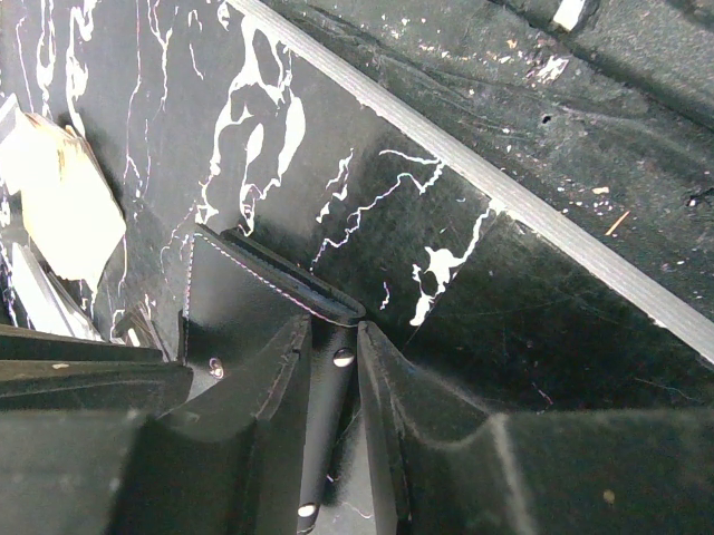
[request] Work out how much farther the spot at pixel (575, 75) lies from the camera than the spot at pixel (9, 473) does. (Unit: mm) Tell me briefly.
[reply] About 79mm further away.
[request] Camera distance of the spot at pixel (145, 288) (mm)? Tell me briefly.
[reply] 251mm, roughly.
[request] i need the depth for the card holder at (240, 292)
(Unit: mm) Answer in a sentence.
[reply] It's 167mm away.
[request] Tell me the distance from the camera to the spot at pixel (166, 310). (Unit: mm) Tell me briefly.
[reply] About 242mm.
